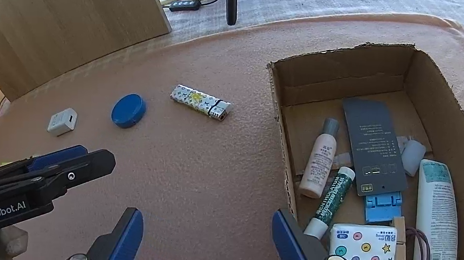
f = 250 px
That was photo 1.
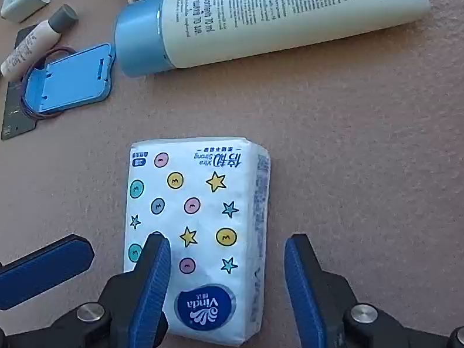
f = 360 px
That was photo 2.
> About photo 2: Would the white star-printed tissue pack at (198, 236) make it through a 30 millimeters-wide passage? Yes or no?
no
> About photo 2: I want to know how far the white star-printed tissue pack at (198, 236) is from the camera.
Depth: 130 millimeters.
